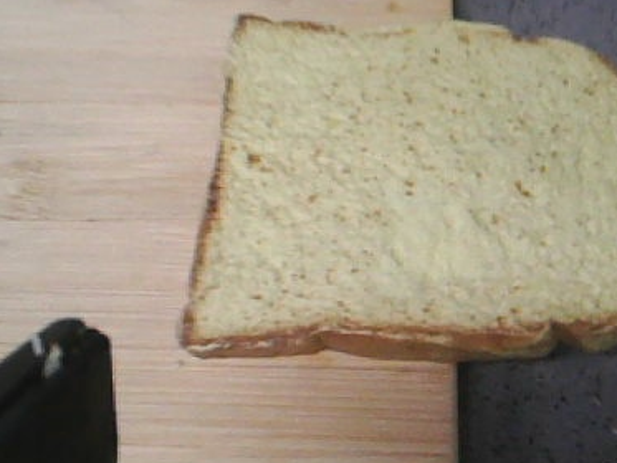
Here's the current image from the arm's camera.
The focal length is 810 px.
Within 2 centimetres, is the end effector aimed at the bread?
No
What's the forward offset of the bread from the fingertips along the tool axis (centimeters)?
13.4
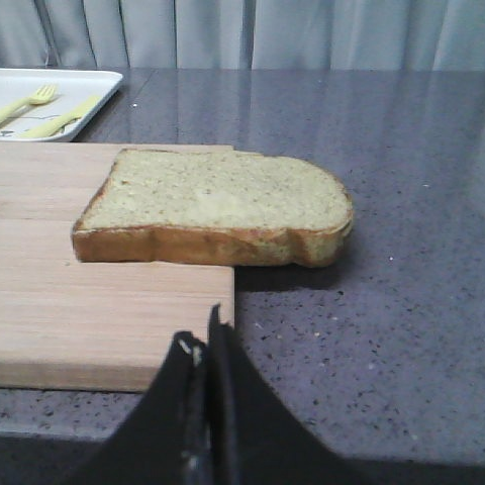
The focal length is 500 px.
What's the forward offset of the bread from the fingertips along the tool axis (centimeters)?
15.4
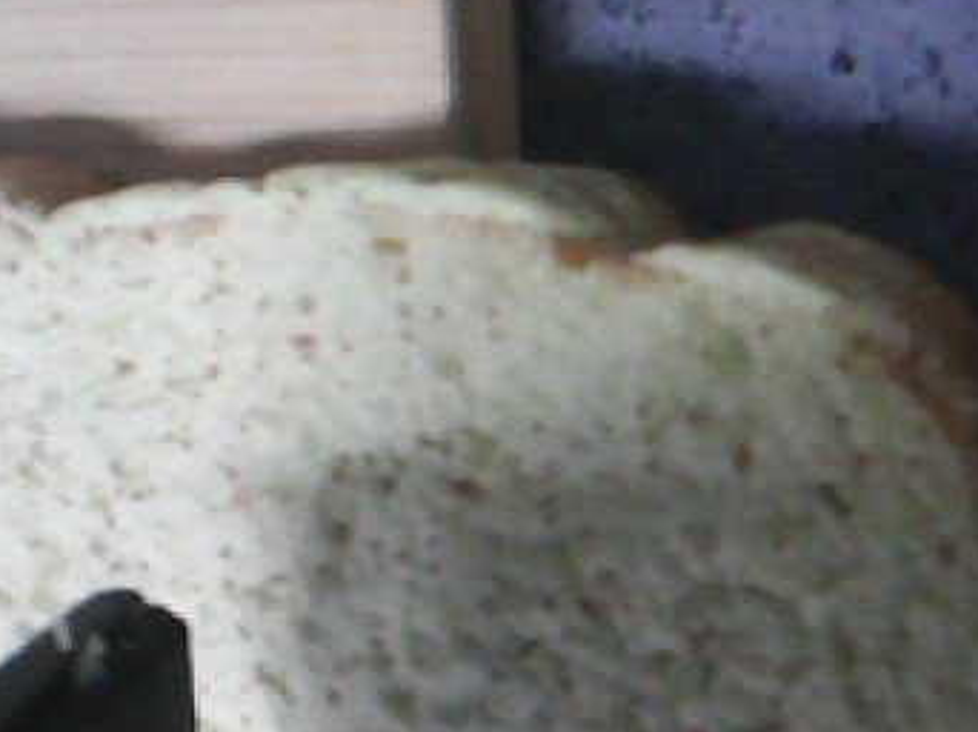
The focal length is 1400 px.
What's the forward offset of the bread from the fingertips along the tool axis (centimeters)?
2.4
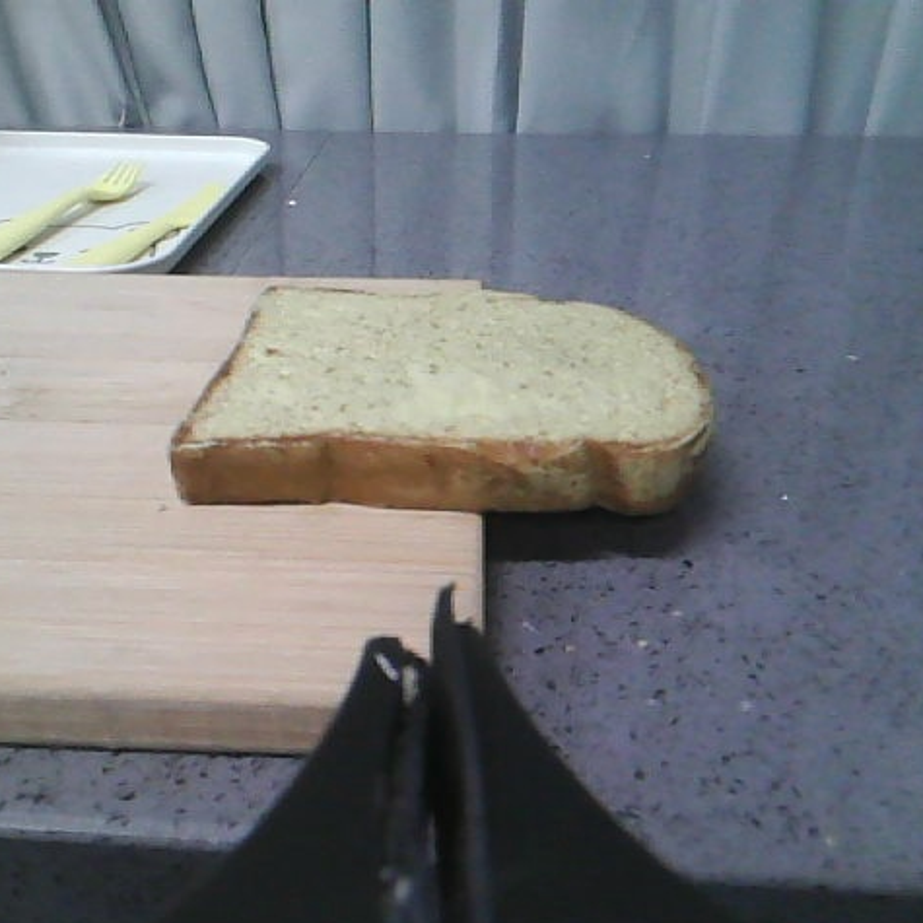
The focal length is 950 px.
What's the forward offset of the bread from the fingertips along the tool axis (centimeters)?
15.4
